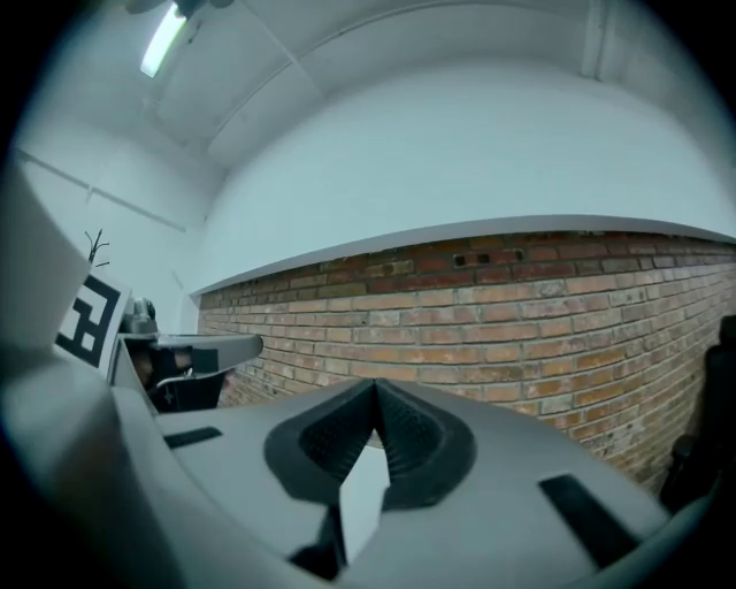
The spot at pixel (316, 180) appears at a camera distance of 711 millimeters.
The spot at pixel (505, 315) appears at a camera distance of 441 millimeters.
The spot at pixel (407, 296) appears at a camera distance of 575 millimeters.
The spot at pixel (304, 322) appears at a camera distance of 734 millimeters.
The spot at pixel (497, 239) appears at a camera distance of 489 millimeters.
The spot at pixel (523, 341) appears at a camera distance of 402 millimeters.
